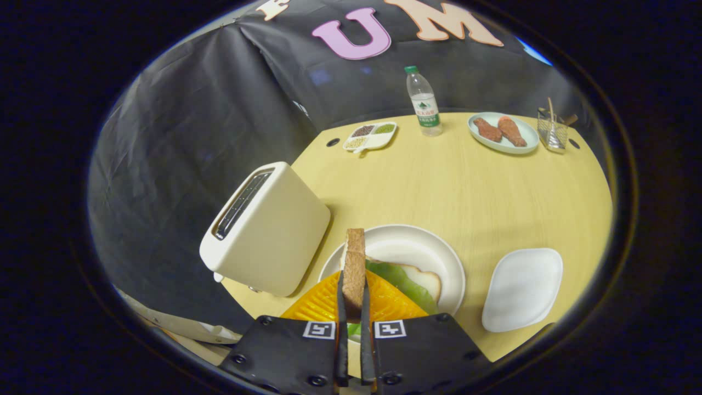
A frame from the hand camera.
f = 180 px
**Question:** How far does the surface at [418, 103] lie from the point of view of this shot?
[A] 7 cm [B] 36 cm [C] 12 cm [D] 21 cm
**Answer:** B

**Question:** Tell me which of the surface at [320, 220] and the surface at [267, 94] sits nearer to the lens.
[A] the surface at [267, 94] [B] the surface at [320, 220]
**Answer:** B

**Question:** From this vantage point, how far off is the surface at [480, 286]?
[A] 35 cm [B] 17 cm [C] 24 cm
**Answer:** B

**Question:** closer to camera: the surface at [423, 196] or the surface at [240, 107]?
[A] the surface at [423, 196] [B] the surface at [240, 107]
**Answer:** A

